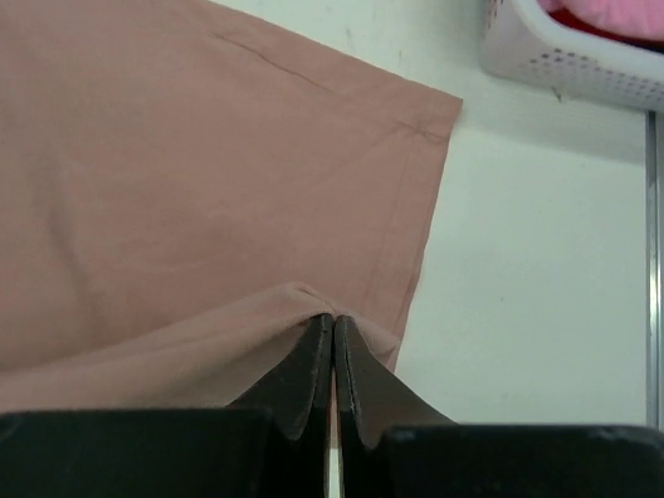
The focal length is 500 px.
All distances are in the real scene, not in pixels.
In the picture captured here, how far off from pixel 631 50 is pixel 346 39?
18.8 cm

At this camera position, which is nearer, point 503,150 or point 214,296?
point 214,296

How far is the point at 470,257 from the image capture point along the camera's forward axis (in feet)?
1.199

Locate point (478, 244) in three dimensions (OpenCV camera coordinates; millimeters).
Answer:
(109, -3, 368)

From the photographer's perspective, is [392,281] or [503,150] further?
[503,150]

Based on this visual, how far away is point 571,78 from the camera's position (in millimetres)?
360

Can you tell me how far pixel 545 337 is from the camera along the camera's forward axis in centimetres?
37.0

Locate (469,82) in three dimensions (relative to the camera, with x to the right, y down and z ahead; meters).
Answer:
(0.107, -0.129, 0.387)

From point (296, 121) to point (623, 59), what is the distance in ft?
0.682

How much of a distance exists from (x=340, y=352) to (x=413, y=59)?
1.046ft

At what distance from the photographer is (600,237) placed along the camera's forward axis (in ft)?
1.293

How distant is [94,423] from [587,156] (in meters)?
0.440

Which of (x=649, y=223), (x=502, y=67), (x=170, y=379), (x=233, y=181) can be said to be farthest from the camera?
(x=649, y=223)

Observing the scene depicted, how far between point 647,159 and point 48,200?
0.462 m

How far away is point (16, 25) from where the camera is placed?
0.320 metres

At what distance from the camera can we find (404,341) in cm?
34.5

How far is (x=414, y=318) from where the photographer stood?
349 mm

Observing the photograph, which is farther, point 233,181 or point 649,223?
point 649,223

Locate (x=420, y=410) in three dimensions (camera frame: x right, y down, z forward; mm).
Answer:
(15, 27, 80)

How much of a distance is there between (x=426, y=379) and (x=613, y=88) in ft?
0.839

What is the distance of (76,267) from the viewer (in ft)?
1.001

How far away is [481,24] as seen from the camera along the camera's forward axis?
396 millimetres

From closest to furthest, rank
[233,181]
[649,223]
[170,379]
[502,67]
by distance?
[170,379], [233,181], [502,67], [649,223]
